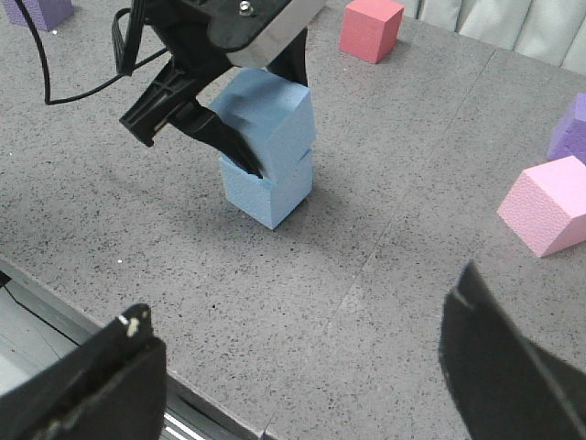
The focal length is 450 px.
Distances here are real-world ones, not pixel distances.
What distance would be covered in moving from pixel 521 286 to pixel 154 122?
332 millimetres

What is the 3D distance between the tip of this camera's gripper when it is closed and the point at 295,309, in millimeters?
255

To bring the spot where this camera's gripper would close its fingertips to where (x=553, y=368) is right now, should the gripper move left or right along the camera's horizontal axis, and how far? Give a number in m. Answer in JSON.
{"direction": "right", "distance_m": 0.042}

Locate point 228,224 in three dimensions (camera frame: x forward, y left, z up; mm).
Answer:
(418, 57, -14)

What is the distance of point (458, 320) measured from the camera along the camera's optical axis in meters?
0.103

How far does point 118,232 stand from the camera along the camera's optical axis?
1.322ft

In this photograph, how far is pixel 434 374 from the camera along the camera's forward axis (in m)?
0.340

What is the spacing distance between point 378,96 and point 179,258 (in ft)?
1.083

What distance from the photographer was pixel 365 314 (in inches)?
14.49

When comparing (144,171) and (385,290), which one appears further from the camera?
(144,171)

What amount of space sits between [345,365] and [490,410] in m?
0.261

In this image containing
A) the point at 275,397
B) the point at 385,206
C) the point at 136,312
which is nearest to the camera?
the point at 136,312

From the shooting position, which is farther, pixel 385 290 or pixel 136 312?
pixel 385 290

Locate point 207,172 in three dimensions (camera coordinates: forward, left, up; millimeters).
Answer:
(459, 84, 37)

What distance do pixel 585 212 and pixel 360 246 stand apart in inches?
7.42

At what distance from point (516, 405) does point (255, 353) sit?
0.913 ft

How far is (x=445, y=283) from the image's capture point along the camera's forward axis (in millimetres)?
394

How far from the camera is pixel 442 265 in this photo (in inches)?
15.98

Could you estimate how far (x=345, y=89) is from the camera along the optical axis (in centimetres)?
57.4

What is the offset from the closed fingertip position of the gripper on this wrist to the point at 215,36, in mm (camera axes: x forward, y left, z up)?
(158, 48, 137)

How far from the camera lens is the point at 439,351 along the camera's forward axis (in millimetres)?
117

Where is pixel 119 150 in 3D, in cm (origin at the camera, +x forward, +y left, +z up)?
(47.0, 17.7, 6.1)

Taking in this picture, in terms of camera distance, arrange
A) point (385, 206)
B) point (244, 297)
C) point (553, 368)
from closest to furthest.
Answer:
point (553, 368), point (244, 297), point (385, 206)

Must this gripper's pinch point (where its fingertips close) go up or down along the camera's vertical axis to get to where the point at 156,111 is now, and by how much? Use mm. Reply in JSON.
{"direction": "up", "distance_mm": 95}

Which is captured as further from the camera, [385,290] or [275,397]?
[385,290]

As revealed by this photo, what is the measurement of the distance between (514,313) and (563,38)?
44.9 cm

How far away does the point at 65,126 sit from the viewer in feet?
1.597
